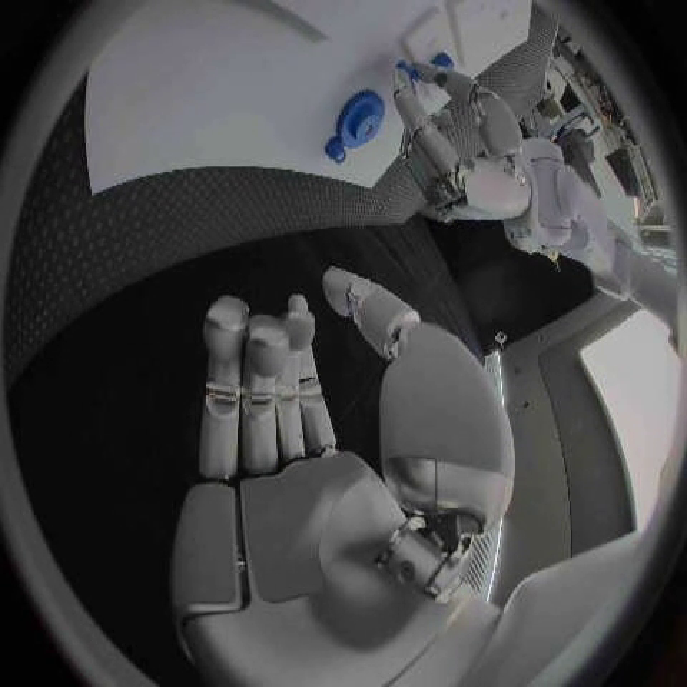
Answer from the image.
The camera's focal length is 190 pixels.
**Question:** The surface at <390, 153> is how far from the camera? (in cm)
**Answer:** 25.7 cm

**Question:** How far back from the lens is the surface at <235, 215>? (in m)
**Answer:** 0.189 m

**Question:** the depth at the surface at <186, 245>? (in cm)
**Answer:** 16.6 cm

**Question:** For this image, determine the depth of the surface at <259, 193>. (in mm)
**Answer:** 188 mm

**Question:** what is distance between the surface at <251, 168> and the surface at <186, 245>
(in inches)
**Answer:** 3.9 in

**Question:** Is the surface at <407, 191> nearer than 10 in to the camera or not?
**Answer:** nope

